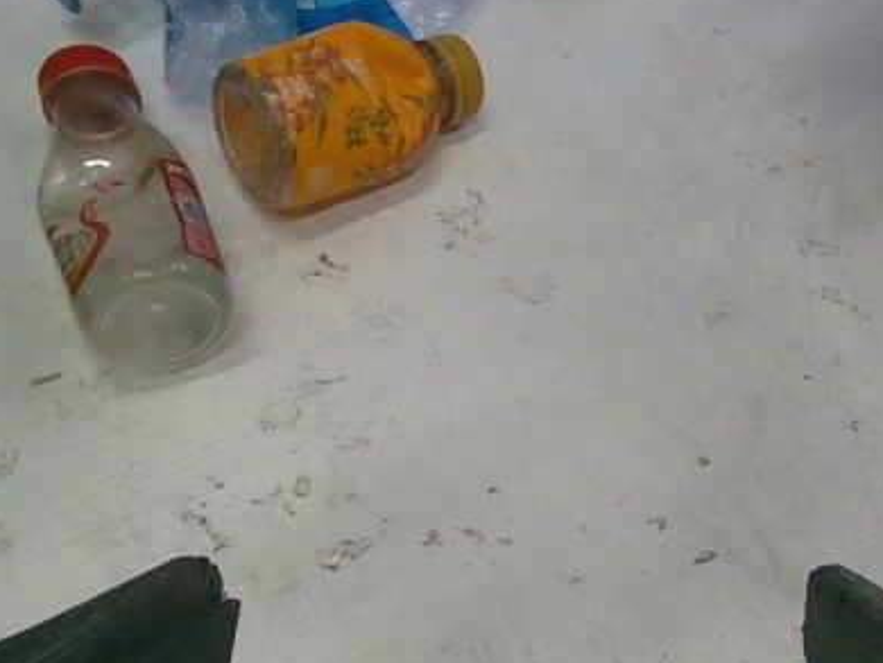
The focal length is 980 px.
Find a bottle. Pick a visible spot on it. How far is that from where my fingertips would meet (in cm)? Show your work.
Where the fingertips would meet: at (511, 580), depth: about 14.9 cm
Bottle: at (121, 202), depth: about 37.0 cm
Ahead = object depth - fingertip depth = 37.0 - 14.9 = 22.1 cm
Right of the fingertips: about -15.6 cm
Down from the fingertips: about -11.8 cm
Straight-line distance = sqrt(ahead^2 + right^2 + down^2) = sqrt(22.1^2 + (-15.6)^2 + (-11.8)^2) = 29.5 cm
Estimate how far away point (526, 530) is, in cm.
40.0
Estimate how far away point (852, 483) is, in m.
0.436
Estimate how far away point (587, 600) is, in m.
0.392
